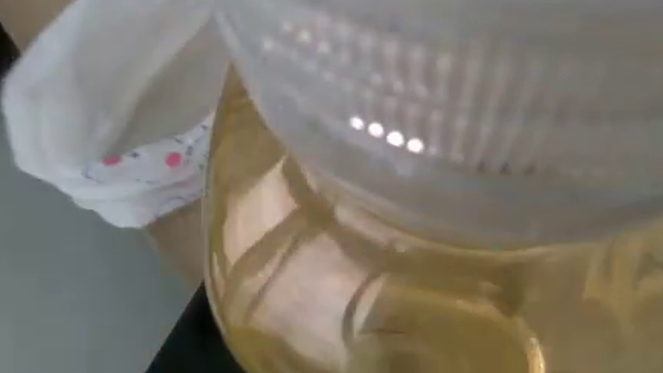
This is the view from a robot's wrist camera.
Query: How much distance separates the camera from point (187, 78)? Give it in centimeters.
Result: Depth: 52.8 centimeters.
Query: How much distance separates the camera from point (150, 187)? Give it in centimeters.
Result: Depth: 41.0 centimeters.
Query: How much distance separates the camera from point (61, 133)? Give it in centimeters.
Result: Depth: 45.0 centimeters.
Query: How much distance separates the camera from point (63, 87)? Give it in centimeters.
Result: Depth: 44.4 centimeters.
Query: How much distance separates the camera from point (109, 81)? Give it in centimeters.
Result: Depth: 48.2 centimeters.
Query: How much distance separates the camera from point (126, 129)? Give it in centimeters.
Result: Depth: 50.4 centimeters.
